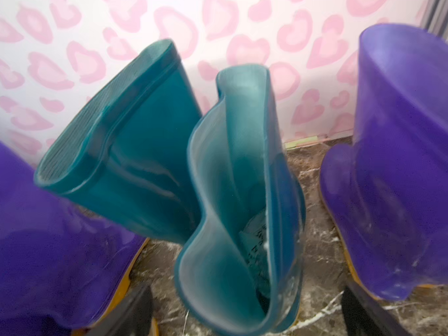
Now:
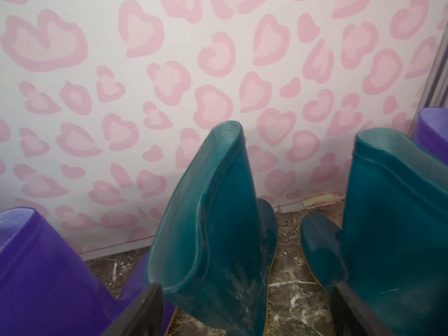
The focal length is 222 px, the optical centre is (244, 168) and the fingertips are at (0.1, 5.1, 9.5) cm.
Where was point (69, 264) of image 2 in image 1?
[24, 182]
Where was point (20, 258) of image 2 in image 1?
out of view
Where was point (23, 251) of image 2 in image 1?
out of view
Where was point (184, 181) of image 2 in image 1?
[100, 97]
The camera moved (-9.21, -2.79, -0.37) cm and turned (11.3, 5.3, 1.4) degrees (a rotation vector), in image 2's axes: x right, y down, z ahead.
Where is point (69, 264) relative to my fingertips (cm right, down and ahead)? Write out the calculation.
Match in image 1: (24, 182)
Lens distortion: small
Without the rotation = (24, 182) rotated by (-11.3, -5.3, -1.4) degrees = (-30, 238)
Parallax in x = -30 − 69 = -99 px
Pixels from centre = -30 − 244 = -274 px
Depth = (focal length × move right − pixels from centre × move ahead) ÷ parallax = (222 × (-9.21) − (-274) × (-0.37)) ÷ (-99) = (-2044.62 − 101.38) ÷ (-99) = -2146 ÷ (-99) = 21.7 cm
Right of the camera ≈ -17.3 cm
Down from the camera ≈ 8.7 cm
From the fingertips = (right, down, depth) − fingertips = (-17.3, 8.7, 21.7) − (0.1, 5.1, 9.5) = (-17.4, 3.6, 12.2) cm
Would closing now pinch that exact spot? no
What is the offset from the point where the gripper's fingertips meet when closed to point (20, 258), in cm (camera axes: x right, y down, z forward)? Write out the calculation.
Match in image 1: out of view, so can't triangulate
Depth by eye ≈ 17.4 cm
Right of the camera ≈ -17.6 cm
Down from the camera ≈ 6.6 cm
From the fingertips = (right, down, depth) − fingertips = (-17.6, 6.6, 17.4) − (0.1, 5.1, 9.5) = (-17.7, 1.5, 7.9) cm
Would closing now pinch that exact spot? no
